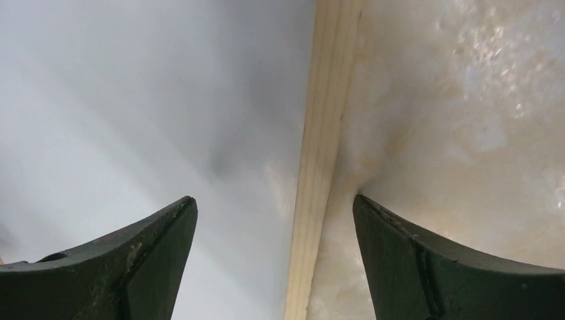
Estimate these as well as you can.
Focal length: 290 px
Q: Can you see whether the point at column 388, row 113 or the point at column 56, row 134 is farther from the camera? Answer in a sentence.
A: The point at column 56, row 134 is more distant.
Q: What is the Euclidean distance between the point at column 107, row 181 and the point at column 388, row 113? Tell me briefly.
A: Roughly 18.5 centimetres in a straight line.
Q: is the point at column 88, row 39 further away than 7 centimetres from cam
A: Yep.
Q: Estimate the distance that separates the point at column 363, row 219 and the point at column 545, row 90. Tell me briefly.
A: Around 8.4 centimetres.
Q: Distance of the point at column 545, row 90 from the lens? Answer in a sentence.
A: It's about 10.5 centimetres away.
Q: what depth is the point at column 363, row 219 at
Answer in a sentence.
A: The camera is 13.4 centimetres from the point at column 363, row 219.
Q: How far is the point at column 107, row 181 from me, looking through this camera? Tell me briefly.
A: Depth: 19.8 centimetres.
